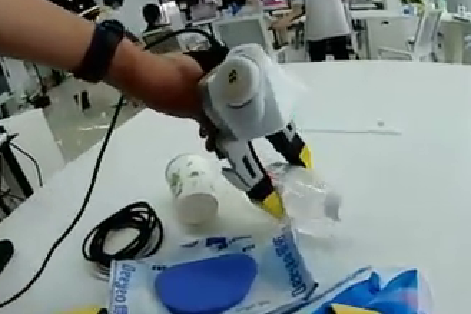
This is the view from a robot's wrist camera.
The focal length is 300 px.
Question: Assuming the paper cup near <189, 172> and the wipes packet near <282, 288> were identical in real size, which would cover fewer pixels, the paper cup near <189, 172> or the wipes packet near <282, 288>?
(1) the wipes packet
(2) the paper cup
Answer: 2

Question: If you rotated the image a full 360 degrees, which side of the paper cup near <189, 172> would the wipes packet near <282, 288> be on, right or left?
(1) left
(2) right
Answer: 2

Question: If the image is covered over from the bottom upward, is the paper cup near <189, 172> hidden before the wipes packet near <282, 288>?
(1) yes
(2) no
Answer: 2

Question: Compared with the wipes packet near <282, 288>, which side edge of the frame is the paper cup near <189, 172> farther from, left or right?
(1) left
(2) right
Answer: 2

